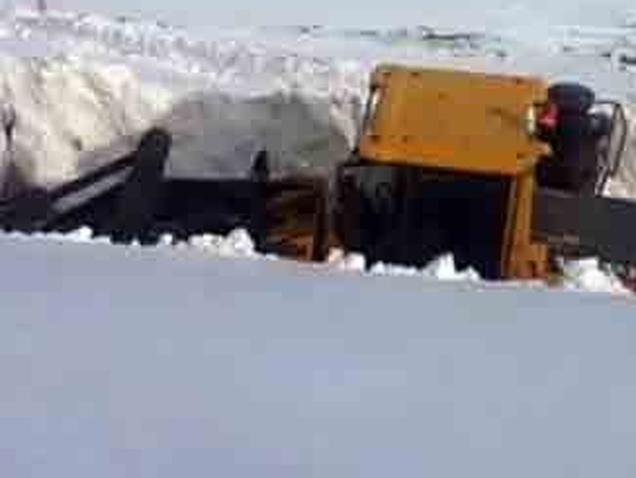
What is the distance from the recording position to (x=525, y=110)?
720 cm

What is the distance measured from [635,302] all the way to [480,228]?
218 cm

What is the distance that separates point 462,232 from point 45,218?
2240mm

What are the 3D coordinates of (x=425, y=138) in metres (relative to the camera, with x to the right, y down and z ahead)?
(0.51, -0.48, 7.08)

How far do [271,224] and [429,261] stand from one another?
101 cm

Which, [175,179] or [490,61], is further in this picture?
[490,61]

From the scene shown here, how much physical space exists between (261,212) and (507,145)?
1.43m

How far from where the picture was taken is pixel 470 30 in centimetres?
1584

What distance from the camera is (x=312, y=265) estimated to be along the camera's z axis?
5.41 metres

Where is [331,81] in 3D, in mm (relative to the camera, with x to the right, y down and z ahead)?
(98, -1126, 10609)

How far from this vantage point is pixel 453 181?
7101mm

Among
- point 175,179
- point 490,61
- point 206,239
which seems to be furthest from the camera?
point 490,61

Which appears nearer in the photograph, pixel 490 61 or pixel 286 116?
pixel 286 116

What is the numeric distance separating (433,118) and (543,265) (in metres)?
0.92

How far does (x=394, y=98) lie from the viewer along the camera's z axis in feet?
24.1

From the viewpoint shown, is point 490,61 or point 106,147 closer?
point 106,147

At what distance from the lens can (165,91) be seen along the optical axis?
964 centimetres

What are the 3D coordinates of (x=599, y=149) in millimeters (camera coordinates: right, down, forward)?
(1418, -449, 7524)

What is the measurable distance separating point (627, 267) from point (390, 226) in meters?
1.14

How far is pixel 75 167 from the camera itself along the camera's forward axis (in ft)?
30.2

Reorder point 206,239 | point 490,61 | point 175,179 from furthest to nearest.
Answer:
point 490,61 > point 175,179 > point 206,239

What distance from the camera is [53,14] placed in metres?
14.9

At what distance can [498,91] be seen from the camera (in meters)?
7.32
